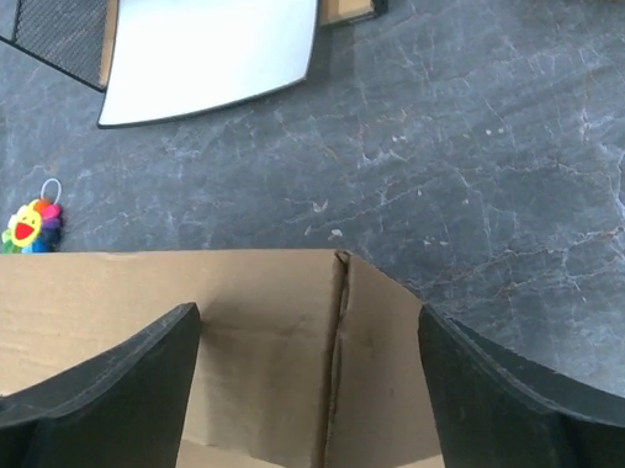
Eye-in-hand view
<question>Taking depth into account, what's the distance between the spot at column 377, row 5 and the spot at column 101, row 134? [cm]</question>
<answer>30.0 centimetres</answer>
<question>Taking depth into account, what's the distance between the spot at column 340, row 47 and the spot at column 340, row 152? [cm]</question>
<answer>8.1 centimetres</answer>
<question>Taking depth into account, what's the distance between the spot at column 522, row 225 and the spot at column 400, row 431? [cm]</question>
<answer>15.6 centimetres</answer>
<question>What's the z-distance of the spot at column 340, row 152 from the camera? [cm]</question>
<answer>34.5 centimetres</answer>
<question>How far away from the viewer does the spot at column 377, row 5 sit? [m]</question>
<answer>0.337 metres</answer>
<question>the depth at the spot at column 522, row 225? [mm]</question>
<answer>278 millimetres</answer>
